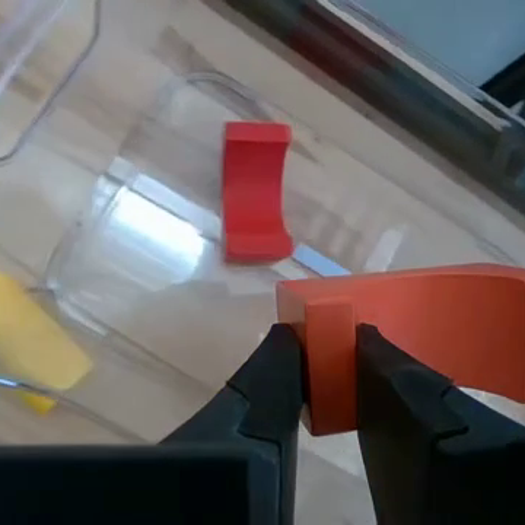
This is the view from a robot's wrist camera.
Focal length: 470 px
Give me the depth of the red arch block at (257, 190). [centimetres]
Somewhere near 23.0cm.
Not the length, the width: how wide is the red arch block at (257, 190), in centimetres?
Somewhere near 2.9cm.
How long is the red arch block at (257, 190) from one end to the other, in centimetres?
Approximately 6.6cm.
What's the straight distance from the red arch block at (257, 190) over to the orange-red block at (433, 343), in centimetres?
About 13.5cm, straight-line.
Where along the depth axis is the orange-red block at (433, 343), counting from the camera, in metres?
Looks like 0.119m.
